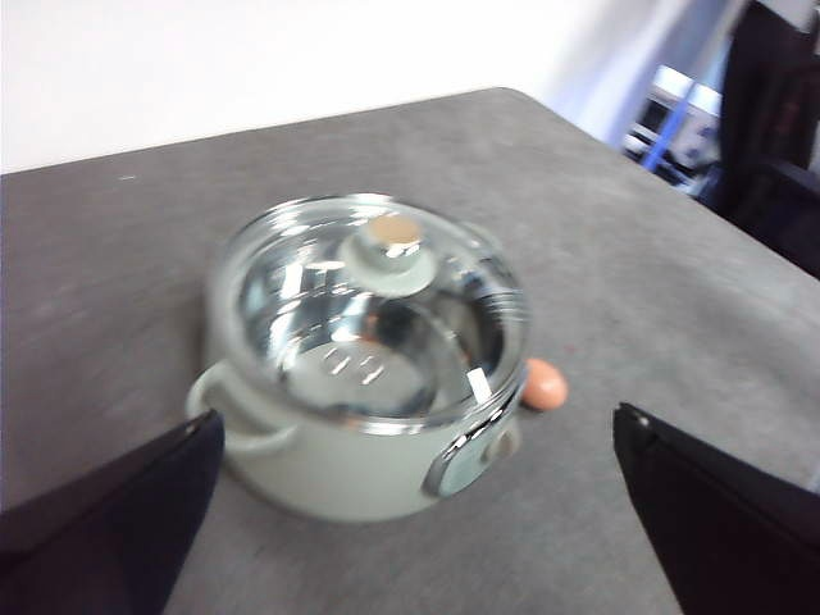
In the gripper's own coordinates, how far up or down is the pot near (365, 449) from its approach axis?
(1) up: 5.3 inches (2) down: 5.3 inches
2
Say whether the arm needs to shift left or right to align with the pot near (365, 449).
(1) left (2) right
1
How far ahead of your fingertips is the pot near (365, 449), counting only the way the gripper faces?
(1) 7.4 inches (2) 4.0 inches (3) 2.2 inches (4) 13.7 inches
1
